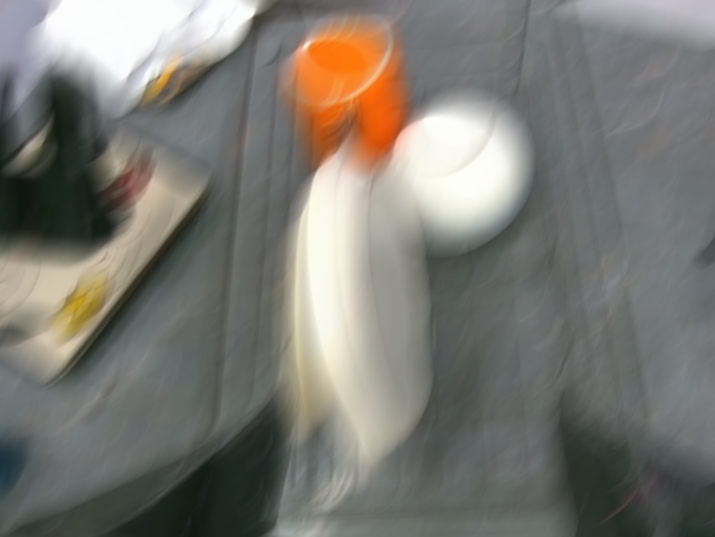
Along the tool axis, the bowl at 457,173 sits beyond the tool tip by 0.279 m.
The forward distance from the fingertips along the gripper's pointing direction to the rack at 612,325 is 0.215 m.
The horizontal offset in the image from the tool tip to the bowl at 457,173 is 0.028 m to the right.
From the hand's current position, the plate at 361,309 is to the left.
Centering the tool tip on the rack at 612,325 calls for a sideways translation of 0.152 m to the right.
